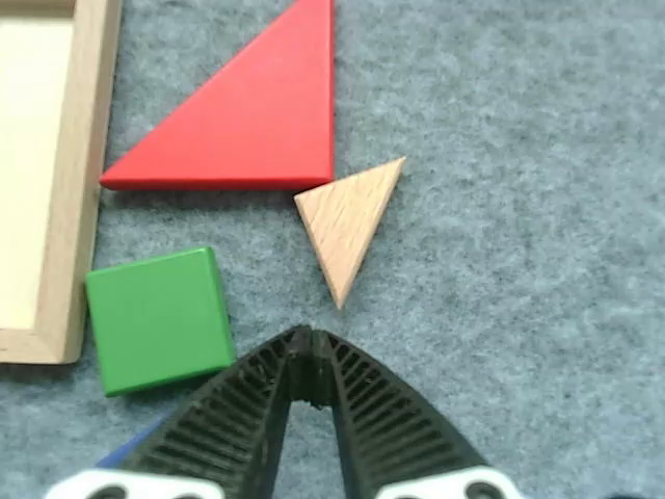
With columns numbered from the right edge, is the column shift that would bring the green square to the centre negative or positive?
negative
If you crop this photo from the bottom edge upward, is the green square the last of the two to be cut away, compared with the red triangle?
no
Compared with panning left, does panning the camera right carry less or more chance of the tray at x=78, y=186 blocking the middle of the view?
less
